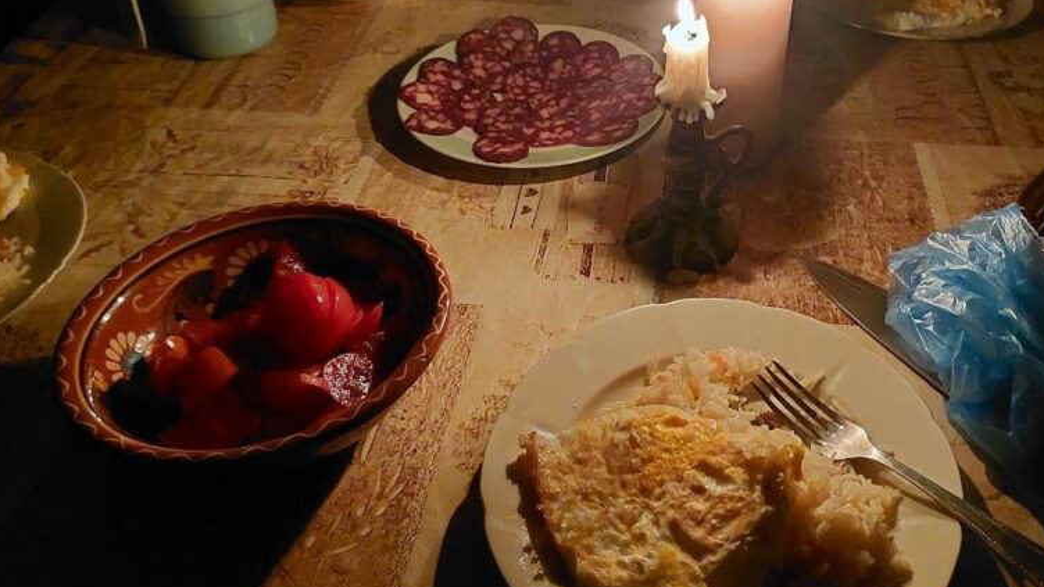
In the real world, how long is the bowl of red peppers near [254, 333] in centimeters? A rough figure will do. 20
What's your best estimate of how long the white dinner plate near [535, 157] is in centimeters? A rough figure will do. 18
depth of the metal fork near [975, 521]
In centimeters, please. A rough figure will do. 51
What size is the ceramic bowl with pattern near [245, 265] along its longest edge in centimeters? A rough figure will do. 20
